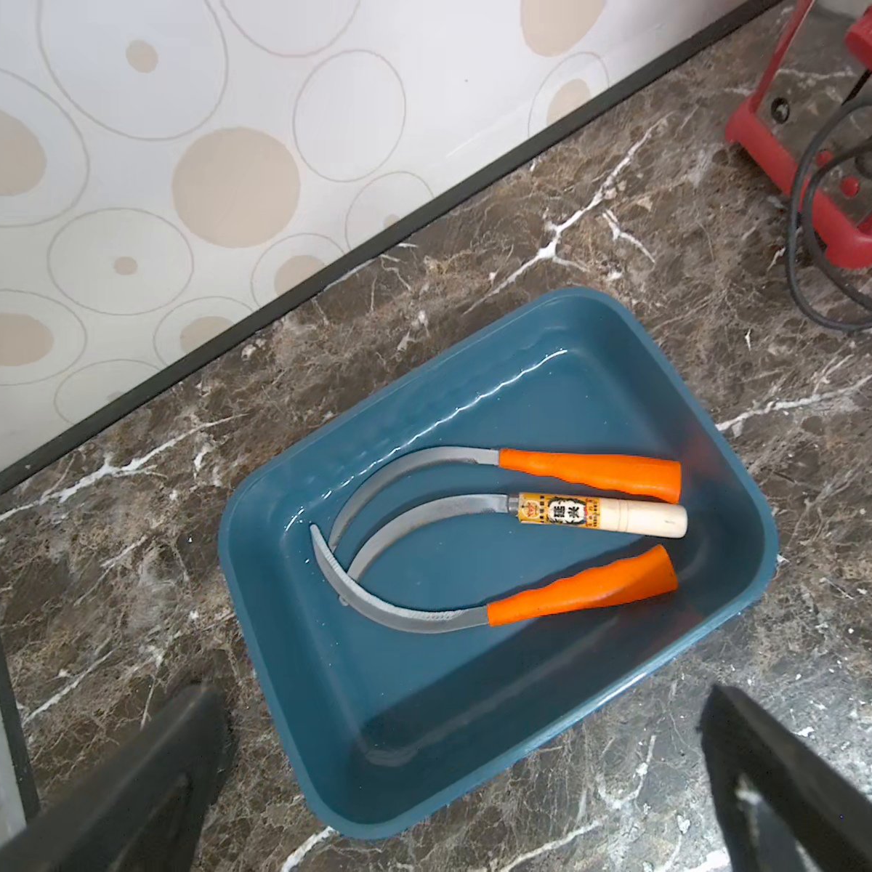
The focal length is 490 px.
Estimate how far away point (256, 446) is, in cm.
45.6
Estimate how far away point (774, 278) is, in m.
0.436
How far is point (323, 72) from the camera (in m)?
0.377
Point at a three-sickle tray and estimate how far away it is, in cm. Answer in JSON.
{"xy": [526, 362], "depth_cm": 42.7}
